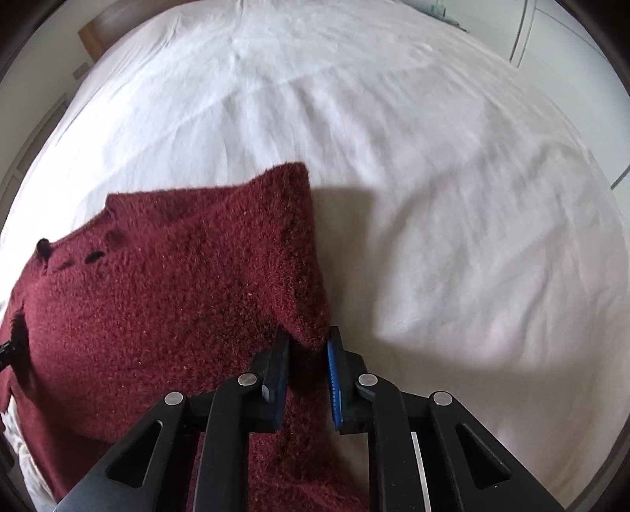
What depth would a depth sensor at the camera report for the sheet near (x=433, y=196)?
14.2 centimetres
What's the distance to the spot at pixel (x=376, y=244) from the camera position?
13.8 centimetres
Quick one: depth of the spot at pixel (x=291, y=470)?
8.8 centimetres
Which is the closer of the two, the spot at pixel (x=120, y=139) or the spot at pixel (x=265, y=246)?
The spot at pixel (x=265, y=246)
